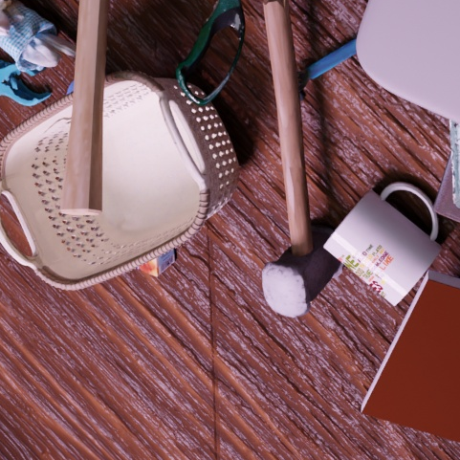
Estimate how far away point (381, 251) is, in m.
0.821
